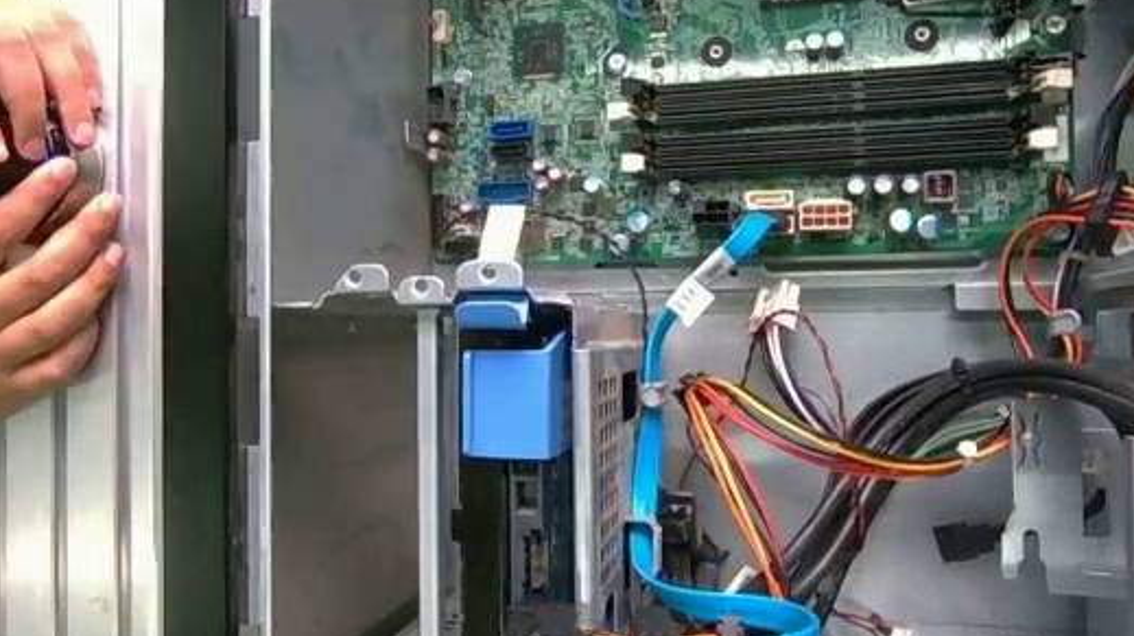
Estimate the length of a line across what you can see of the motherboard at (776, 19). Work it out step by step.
Actual span ≈ 24.3 cm
Edge pixels: (431, 19), (1073, 19)
Span in pixels = 1073 − 431 = 642 px
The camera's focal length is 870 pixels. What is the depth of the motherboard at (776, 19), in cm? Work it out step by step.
Depth = focal length × actual span ÷ span in pixels = 870 × 24.3 ÷ 642 = 32.9 cm
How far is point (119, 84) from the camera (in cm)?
43.2
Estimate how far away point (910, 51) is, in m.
0.32
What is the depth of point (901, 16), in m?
0.32
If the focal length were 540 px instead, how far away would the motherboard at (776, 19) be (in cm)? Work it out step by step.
Depth = focal length × actual span ÷ span in pixels = 540 × 24.3 ÷ 642 = 20.4 cm
